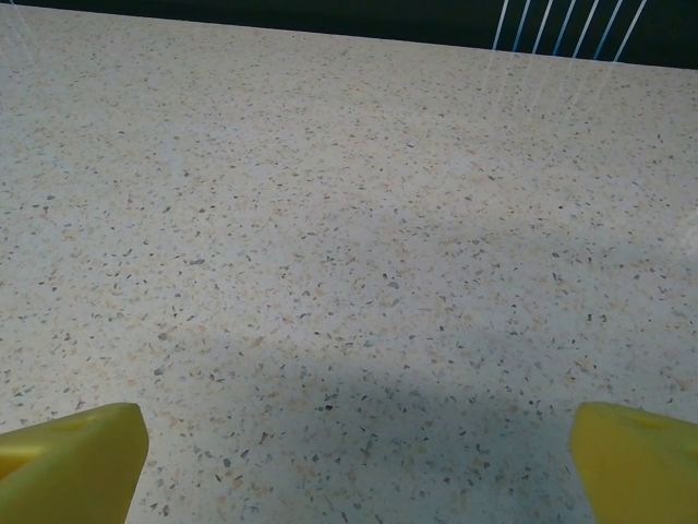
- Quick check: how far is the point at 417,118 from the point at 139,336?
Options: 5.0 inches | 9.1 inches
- 9.1 inches
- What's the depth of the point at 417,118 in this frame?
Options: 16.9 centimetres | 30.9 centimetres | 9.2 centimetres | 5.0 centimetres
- 30.9 centimetres
